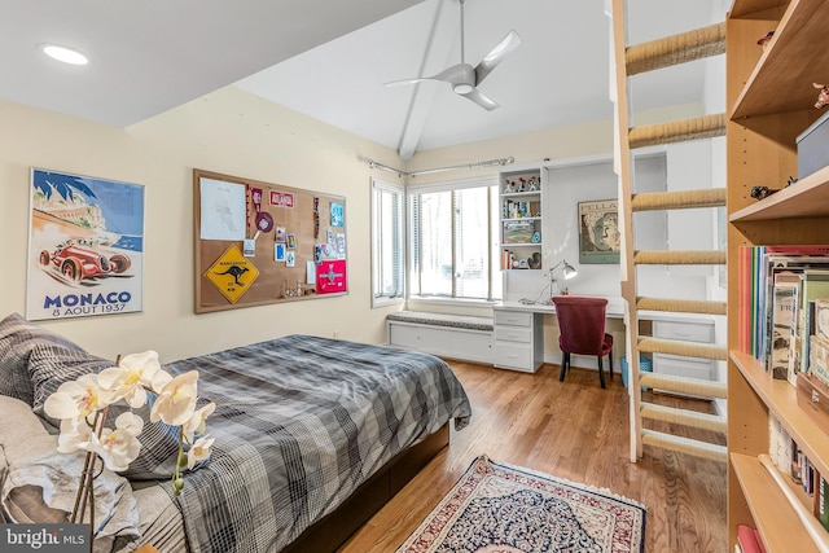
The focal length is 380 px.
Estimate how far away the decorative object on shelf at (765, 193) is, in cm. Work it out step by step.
Opposite edges: (752, 187), (777, 191)
Physical size ≈ 7.7 cm
Size in the image = sqrt((777 - 752)^2 + (191 - 187)^2) = 25 px
Distance from the camera = focal length * physical size / size in the image = 380 * 7.7 / 25 = 117.0 cm
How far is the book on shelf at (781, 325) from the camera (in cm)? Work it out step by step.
Opposite edges: (785, 269), (780, 380)
Physical size ≈ 28.3 cm
Size in the image = sqrt((785 - 780)^2 + (380 - 269)^2) = 111 px
Distance from the camera = focal length * physical size / size in the image = 380 * 28.3 / 111 = 96.9 cm
